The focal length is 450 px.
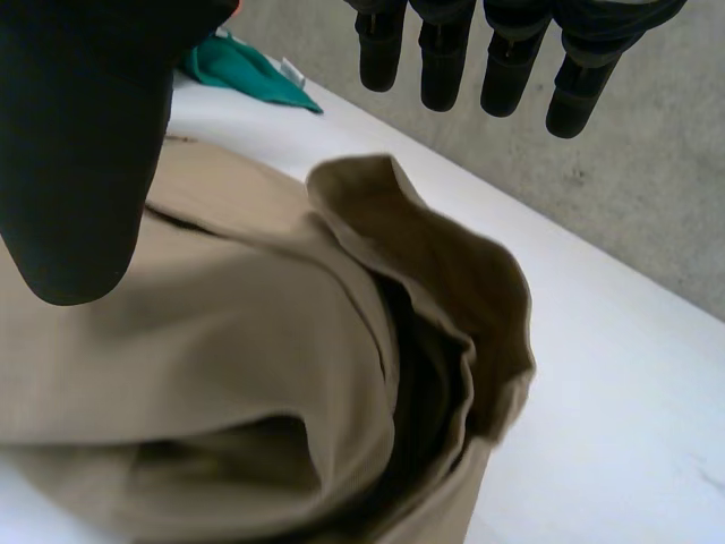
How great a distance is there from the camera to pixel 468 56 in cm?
66.9

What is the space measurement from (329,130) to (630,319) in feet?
1.387

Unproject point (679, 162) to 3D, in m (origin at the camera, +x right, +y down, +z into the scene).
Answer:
(0.410, -0.135, 0.565)

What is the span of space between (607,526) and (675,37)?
22.16 inches

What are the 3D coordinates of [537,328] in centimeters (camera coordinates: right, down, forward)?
(14.9, 5.0, 36.9)

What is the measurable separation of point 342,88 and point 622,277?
1.799 ft

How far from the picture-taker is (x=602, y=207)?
0.628 metres

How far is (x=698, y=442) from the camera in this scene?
1.055 feet

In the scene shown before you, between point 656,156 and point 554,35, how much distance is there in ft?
0.694

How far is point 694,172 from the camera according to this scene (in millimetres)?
559

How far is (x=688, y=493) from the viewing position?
0.275 metres

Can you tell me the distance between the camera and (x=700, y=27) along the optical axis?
0.514m

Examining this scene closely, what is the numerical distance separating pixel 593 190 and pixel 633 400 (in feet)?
1.253

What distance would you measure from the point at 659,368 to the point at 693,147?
0.325 m

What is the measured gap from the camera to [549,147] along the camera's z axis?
642mm

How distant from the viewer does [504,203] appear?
644mm

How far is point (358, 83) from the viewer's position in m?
0.781

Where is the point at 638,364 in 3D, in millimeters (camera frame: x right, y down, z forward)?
(242, 83, 383)
